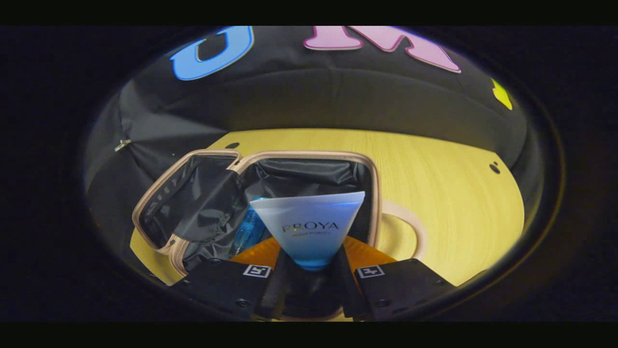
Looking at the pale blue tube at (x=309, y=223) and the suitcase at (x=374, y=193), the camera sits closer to the pale blue tube.
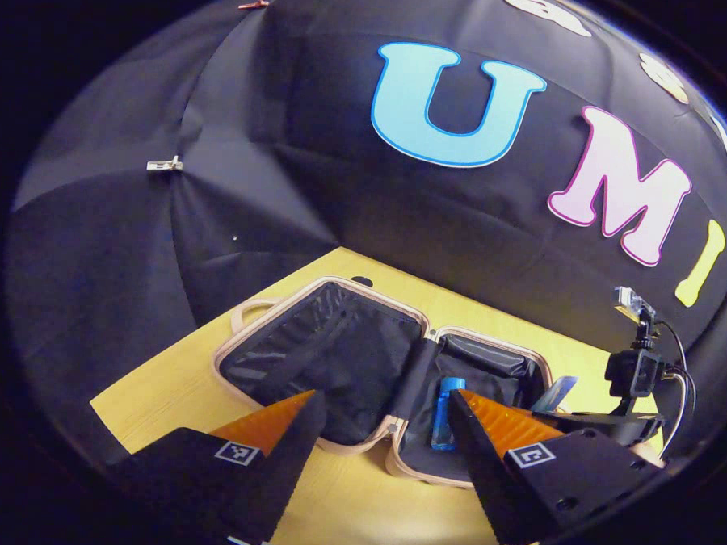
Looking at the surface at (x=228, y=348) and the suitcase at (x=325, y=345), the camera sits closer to the surface at (x=228, y=348).
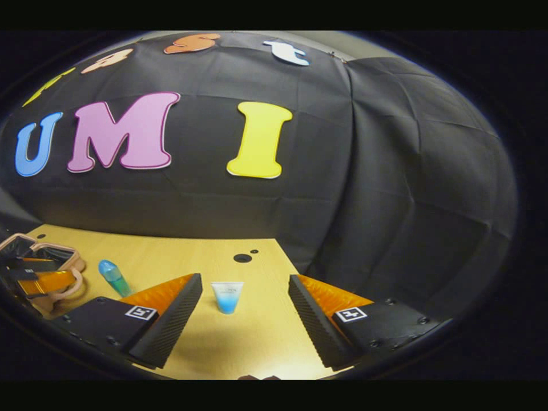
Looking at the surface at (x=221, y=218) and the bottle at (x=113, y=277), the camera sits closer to the bottle at (x=113, y=277).
